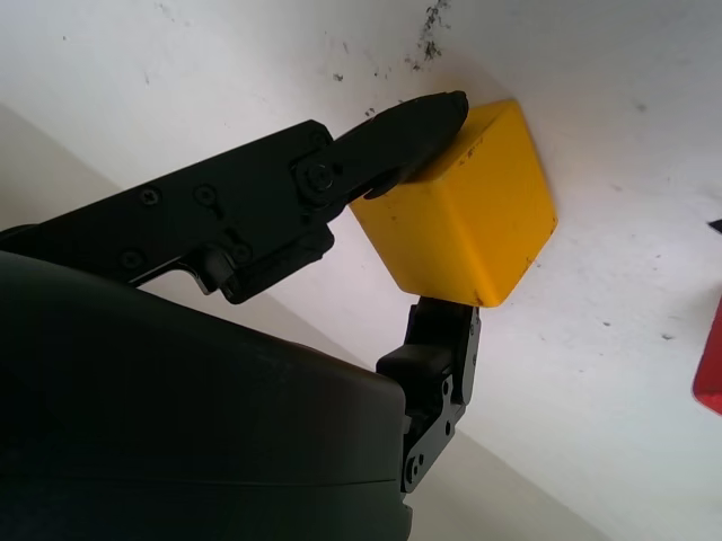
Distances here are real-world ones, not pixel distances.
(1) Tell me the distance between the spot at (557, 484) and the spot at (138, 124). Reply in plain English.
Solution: Around 67.8cm.
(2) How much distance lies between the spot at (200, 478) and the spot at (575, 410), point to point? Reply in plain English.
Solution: Approximately 33.2cm.
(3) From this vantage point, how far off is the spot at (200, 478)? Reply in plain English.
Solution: It's roughly 5.9cm from the lens.
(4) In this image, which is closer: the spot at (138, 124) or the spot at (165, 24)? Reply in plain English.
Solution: It's the spot at (165, 24).
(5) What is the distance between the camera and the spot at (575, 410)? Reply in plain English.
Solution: About 32.9cm.
